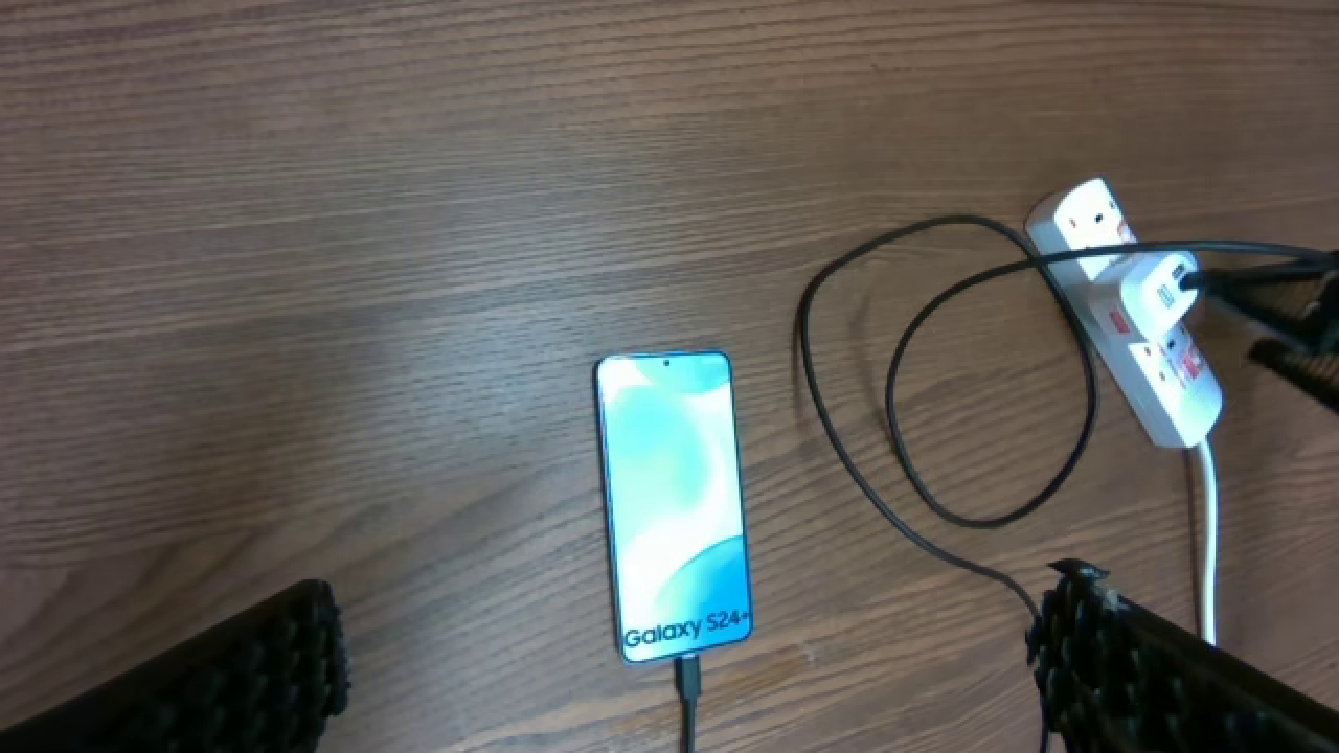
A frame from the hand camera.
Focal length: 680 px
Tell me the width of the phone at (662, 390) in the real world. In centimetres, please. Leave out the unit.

7.5

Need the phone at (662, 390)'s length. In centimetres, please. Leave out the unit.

15.7

